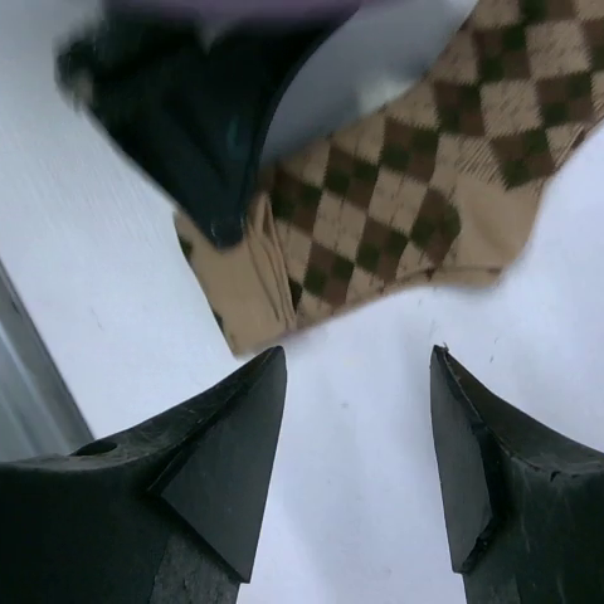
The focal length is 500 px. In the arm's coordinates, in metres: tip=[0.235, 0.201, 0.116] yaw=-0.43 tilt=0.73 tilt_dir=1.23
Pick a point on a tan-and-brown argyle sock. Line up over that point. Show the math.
Tan-and-brown argyle sock: pixel (420, 194)
Spot straight below the gripper: (380, 306)
Offset right in the image ≈ 0.019 m
Offset up in the image ≈ 0.056 m
Image right, in the arm's axes = (cos(yaw), sin(yaw)) = (cos(-0.43), sin(-0.43)) = (0.909, -0.417)
Image up, in the arm's axes = (-sin(yaw), cos(yaw)) = (0.417, 0.909)
Move = offset right * image right + offset up * image up = 0.019 * (0.909, -0.417) + 0.056 * (0.417, 0.909) = (0.041, 0.043) m
Goal = tip + move = (0.235, 0.201) + (0.041, 0.043) = (0.276, 0.244) m
Distance to move = sqrt(0.041^2 + 0.043^2) = 0.059 m
Lined up before moving (within 0.02 m)? 0.059 >= 0.02, so no
